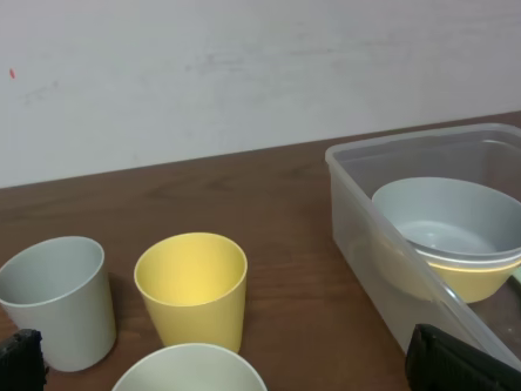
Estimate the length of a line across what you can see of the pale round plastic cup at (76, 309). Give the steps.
True size ≈ 10.1 cm
Endpoints: (28, 248), (109, 350)
Size in the image = sqrt((109 - 28)^2 + (350 - 248)^2) = 130 px
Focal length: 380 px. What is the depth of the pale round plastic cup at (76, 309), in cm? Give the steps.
Depth = focal length * true size / size in the image = 380 * 10.1 / 130 = 29.5 cm
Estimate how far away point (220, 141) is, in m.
0.586
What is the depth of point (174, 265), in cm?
29.3
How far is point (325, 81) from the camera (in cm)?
55.7
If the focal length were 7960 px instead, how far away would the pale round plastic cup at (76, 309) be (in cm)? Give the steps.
Depth = focal length * true size / size in the image = 7960 * 10.1 / 130 = 618.4 cm
